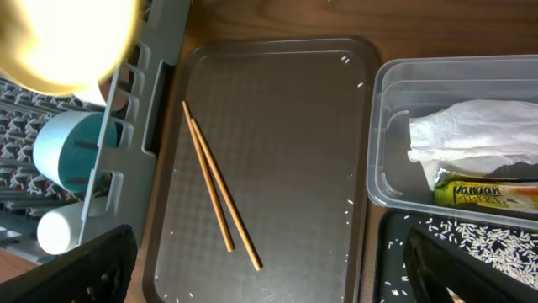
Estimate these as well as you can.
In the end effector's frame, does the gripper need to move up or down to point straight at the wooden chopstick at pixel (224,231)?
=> down
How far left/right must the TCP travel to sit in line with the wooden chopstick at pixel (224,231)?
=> left: 59 mm
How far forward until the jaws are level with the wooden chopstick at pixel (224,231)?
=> 224 mm
